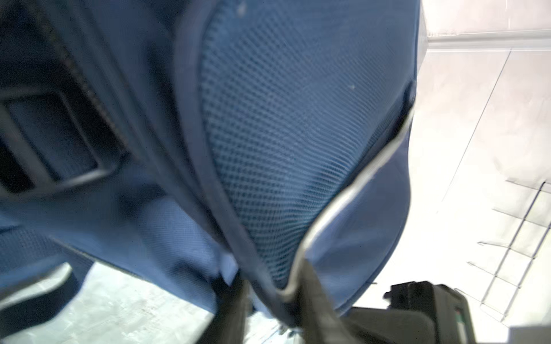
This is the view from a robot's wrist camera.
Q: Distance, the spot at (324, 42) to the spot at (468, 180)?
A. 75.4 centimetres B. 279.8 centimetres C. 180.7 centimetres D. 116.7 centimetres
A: A. 75.4 centimetres
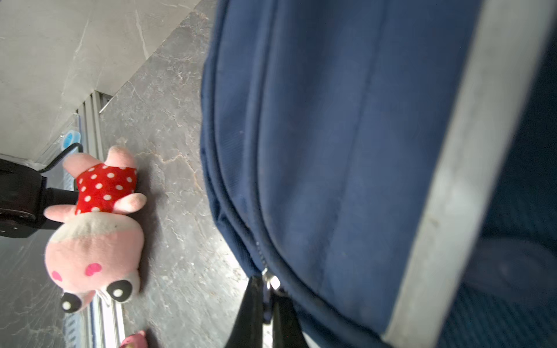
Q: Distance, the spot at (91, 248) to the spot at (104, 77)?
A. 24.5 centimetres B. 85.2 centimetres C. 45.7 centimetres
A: C. 45.7 centimetres
